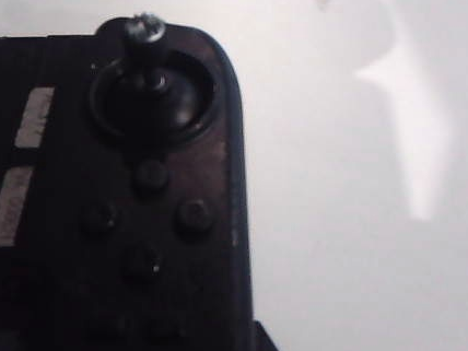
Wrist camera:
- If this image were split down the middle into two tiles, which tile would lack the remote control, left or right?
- right
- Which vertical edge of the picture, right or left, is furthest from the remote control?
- right
